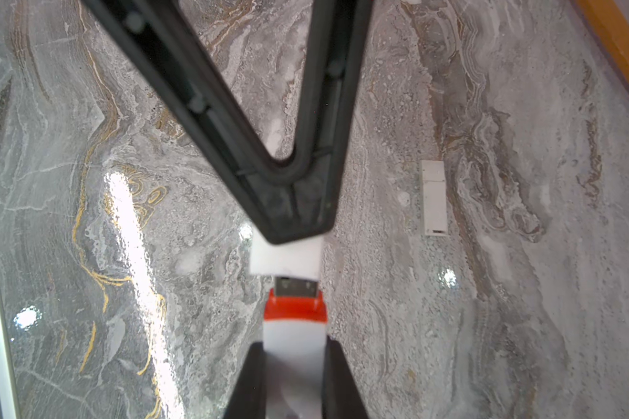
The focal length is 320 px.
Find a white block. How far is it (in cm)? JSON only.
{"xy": [431, 167], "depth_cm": 25.3}
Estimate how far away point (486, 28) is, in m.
0.29
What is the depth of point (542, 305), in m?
0.24
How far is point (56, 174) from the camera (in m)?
0.25
